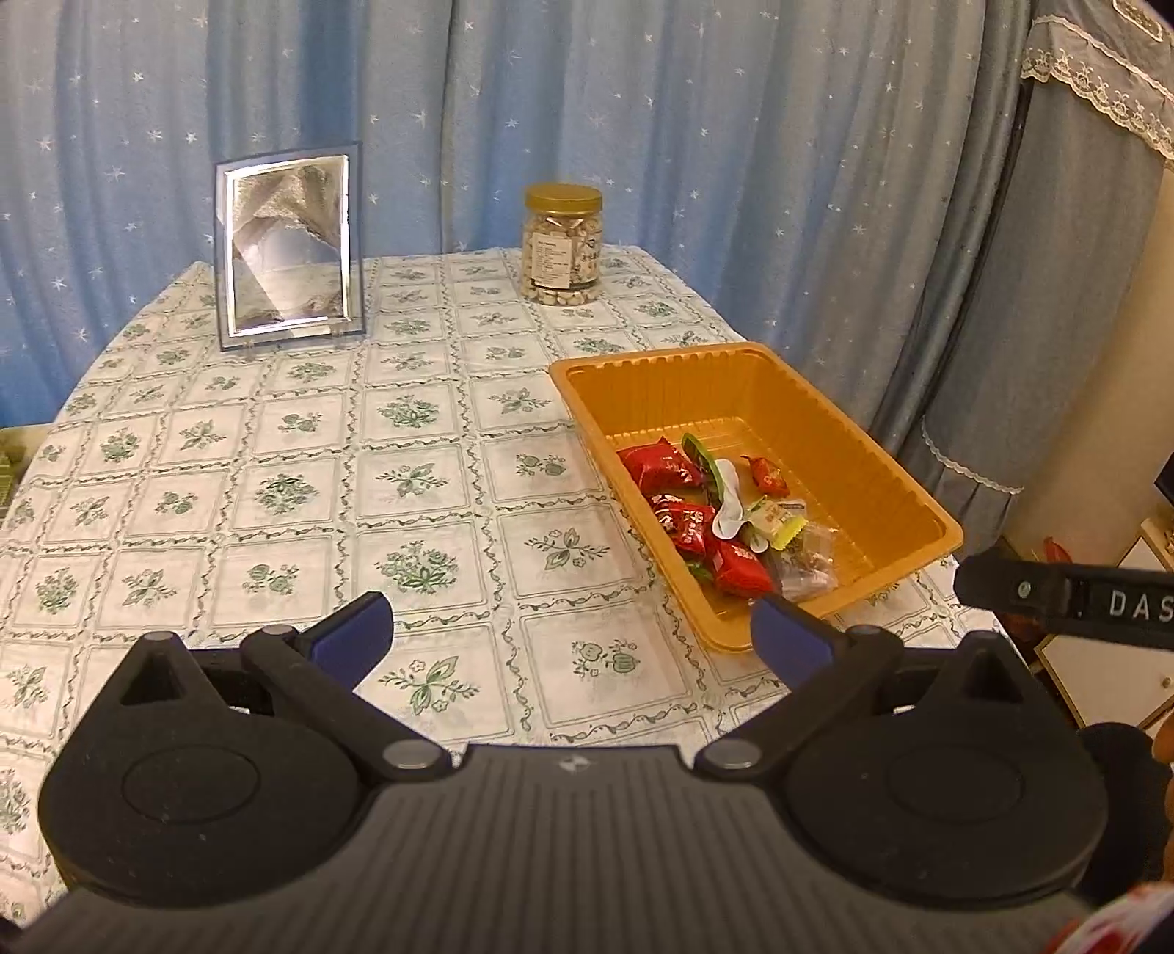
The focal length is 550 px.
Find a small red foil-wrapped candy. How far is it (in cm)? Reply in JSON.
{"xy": [658, 468], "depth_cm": 38.6}
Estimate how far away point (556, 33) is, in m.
0.673
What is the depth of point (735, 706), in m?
0.280
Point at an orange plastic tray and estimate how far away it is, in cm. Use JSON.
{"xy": [731, 395], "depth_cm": 48.9}
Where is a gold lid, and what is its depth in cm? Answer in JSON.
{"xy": [544, 197], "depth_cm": 59.4}
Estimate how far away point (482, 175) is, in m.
0.792
